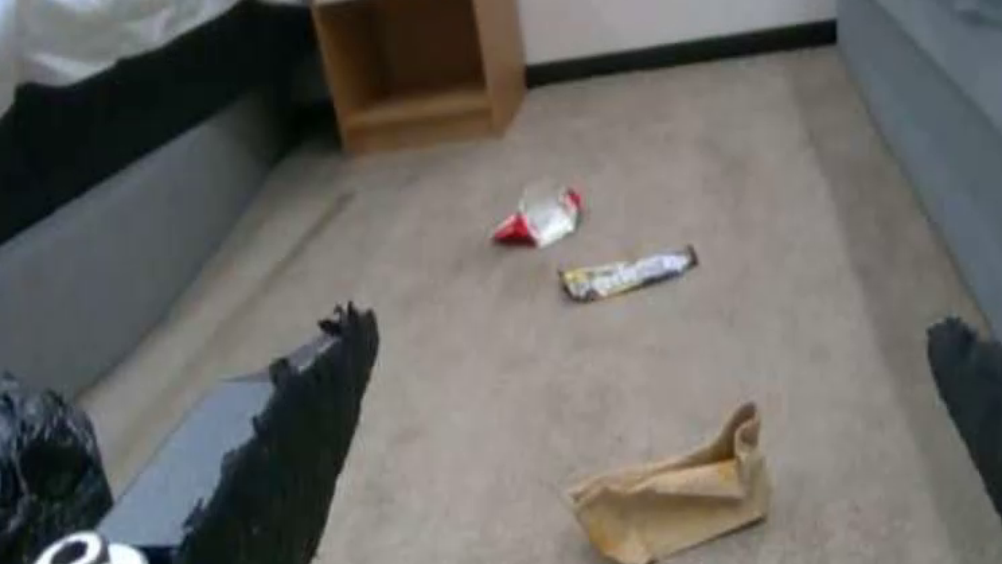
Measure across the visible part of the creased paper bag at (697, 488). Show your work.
Physical size ≈ 16.8 cm
Endpoints: (590, 541), (764, 456)
Size in pixels = sqrt((764 - 590)^2 + (541 - 456)^2) = 194 px
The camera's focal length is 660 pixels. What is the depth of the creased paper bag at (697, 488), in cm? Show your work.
Depth = focal length * physical size / size in pixels = 660 * 16.8 / 194 = 57.2 cm
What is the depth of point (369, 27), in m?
1.711
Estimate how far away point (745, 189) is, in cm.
113.4
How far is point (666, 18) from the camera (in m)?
1.719
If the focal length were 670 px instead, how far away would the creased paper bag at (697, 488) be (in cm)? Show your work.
Depth = focal length * physical size / size in pixels = 670 * 16.8 / 194 = 58.0 cm
